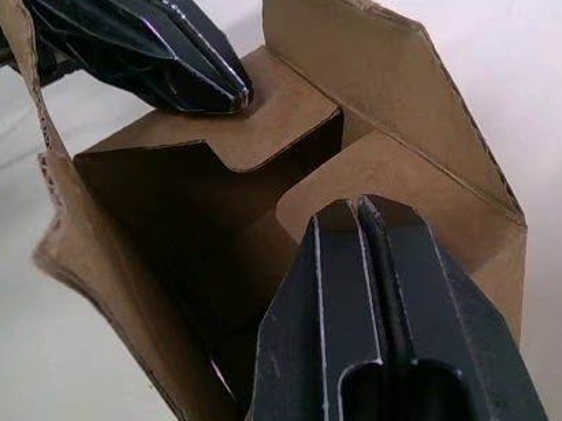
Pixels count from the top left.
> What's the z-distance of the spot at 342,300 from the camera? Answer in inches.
2.6 inches
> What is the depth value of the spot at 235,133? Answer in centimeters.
13.9 centimeters
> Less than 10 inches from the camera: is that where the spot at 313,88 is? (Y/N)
Y
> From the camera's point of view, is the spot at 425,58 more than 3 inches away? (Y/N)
Y
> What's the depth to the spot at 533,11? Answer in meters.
0.252 meters
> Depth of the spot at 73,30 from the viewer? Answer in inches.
5.9 inches
